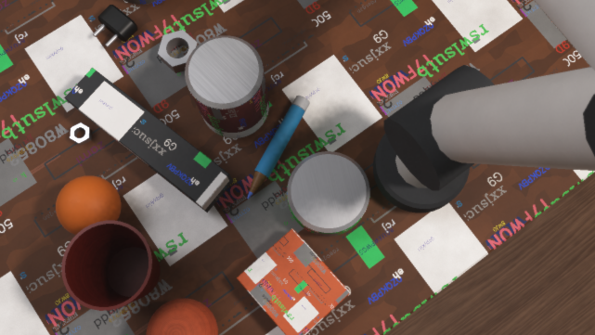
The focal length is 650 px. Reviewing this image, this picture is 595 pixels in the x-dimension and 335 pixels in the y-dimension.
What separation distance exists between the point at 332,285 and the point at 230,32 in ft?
1.004

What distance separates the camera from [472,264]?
0.682 meters

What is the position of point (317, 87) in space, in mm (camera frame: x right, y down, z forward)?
(23, -89, 728)

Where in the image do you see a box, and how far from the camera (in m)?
(149, 139), 0.678 m

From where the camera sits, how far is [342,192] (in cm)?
66.5

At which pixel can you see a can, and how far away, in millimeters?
[328,193], 665 millimeters

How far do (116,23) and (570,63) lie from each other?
1.676 feet

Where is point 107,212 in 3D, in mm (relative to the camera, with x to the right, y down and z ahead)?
(-186, 44, 650)

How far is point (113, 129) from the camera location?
2.233 ft

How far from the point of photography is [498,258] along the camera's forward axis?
1.352 metres

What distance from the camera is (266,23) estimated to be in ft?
2.448

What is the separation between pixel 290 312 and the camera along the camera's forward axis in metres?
0.646

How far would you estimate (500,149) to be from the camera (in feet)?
1.362

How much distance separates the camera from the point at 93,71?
2.280ft

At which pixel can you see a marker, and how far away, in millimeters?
[278, 142], 697 millimeters
